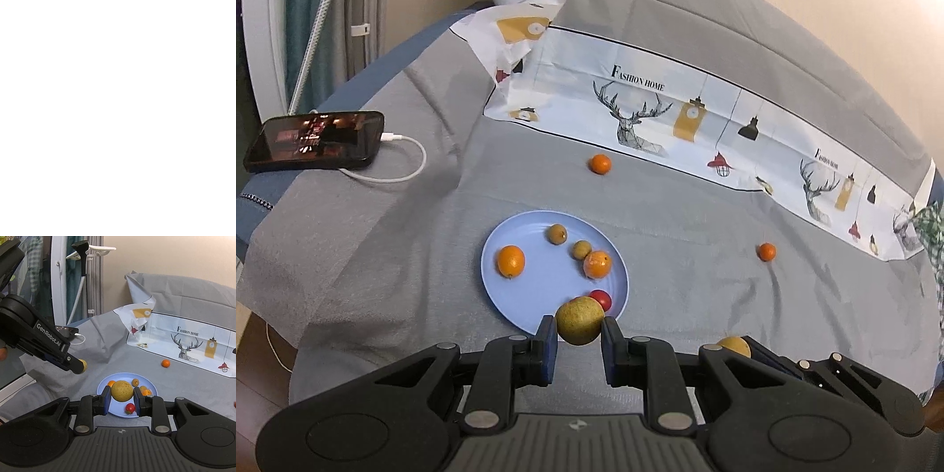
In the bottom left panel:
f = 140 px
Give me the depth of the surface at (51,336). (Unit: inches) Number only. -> 4
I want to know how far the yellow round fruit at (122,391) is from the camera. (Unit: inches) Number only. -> 5
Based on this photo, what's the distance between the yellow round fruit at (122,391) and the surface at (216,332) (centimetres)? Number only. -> 70
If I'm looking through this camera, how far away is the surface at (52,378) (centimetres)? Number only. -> 36
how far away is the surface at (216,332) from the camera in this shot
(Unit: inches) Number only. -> 23
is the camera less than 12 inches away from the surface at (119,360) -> No
